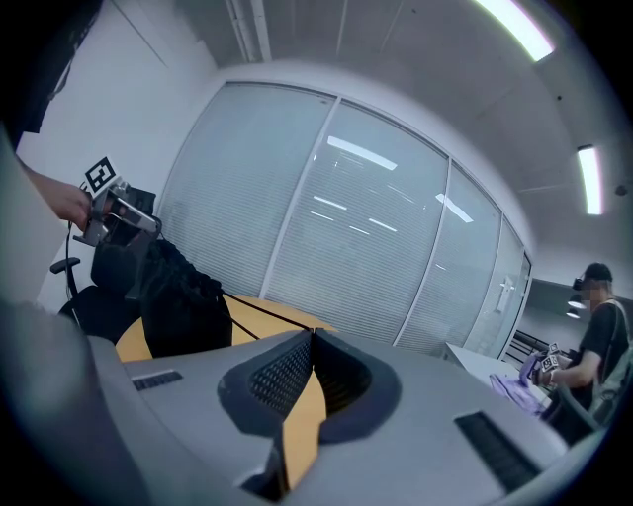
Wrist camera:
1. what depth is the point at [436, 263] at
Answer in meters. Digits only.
1.020
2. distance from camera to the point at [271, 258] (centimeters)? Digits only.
94.2
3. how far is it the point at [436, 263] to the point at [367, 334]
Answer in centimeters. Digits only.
79.9
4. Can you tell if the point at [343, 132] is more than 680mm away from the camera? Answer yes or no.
yes
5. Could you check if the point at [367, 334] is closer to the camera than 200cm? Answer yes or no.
yes
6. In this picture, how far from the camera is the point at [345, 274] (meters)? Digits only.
0.980
